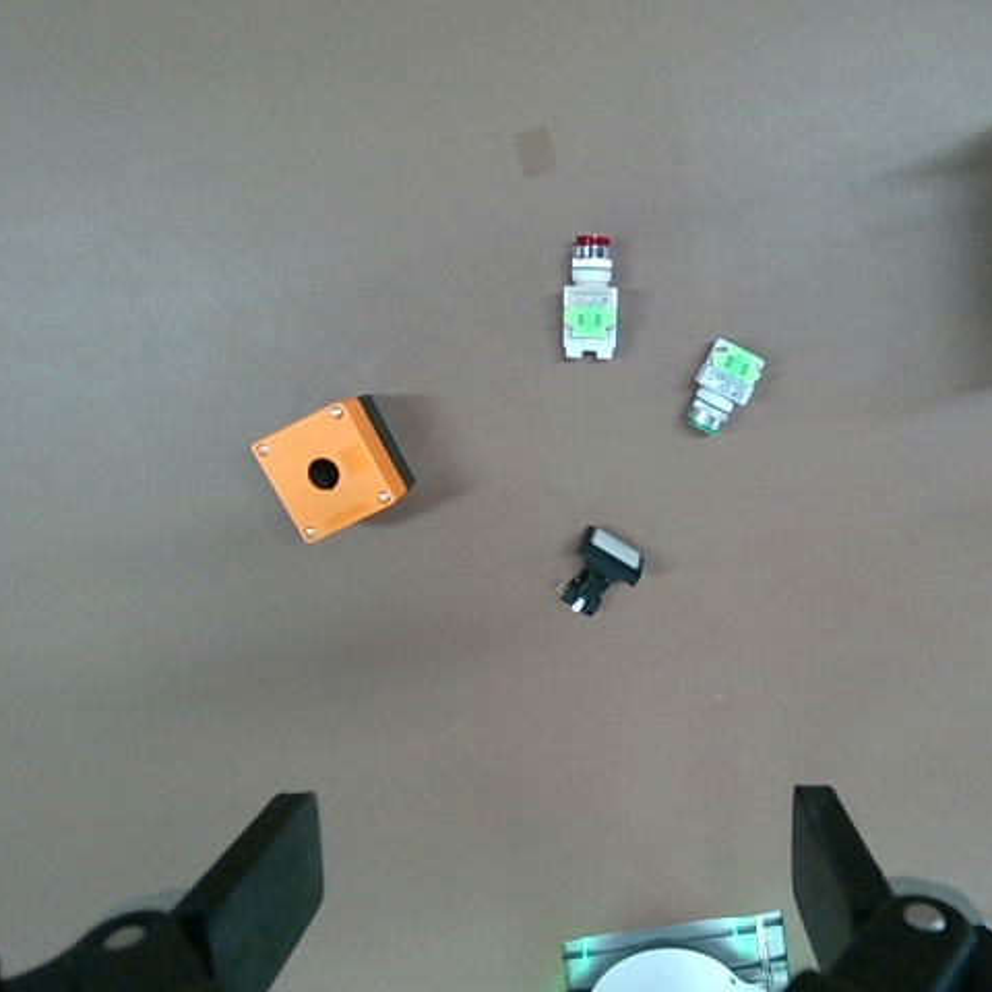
How much should the hand move in the plane perpendicular to the gripper's axis to point right at the orange box located at (337, 470)?
17.7 cm left and 5.2 cm up, then it's aligned.
the depth at the orange box located at (337, 470)?
Around 54.4 cm.
